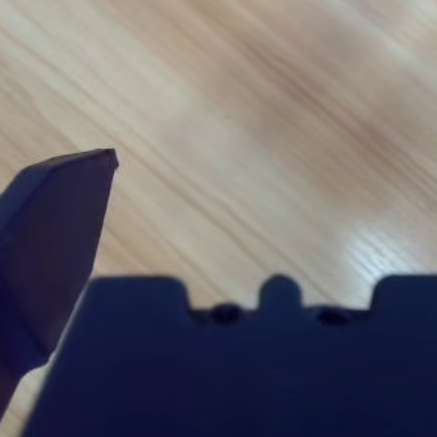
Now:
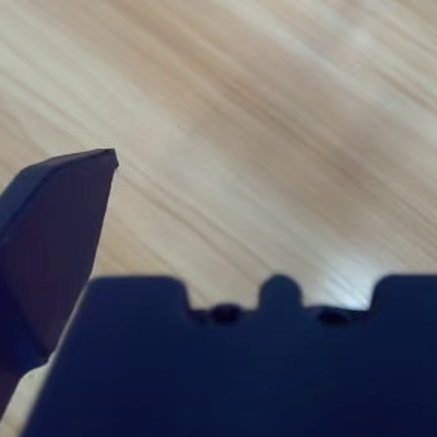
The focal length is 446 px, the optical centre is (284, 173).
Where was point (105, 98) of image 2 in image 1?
[127, 72]
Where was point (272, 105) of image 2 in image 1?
[319, 89]
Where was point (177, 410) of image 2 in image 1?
on the gripper
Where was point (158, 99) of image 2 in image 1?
[186, 76]
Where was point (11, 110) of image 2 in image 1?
[21, 82]
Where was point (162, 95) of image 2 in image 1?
[192, 71]
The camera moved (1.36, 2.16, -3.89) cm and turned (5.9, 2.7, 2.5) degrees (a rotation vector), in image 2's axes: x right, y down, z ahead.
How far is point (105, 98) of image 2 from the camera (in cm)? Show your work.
In image 1: (127, 72)
Lens distortion: small
Corrected for the turn = (127, 72) rotated by (-5.9, -2.7, -2.5) degrees = (103, 125)
Shift in y = 125 − 98 = 27 px
Pixels from centre = 125 − 173 = -48 px
Depth = (focal length × move down − pixels from centre × move ahead) / shift = (446 × 2.16 − (-48) × (-3.89)) / 27 = (963.36 − 186.72) / 27 = 776.64 / 27 = 28.8 cm
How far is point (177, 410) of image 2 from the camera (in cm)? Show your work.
In image 1: it moves with the camera, so can't triangulate
Depth by eye ≈ 4.4 cm
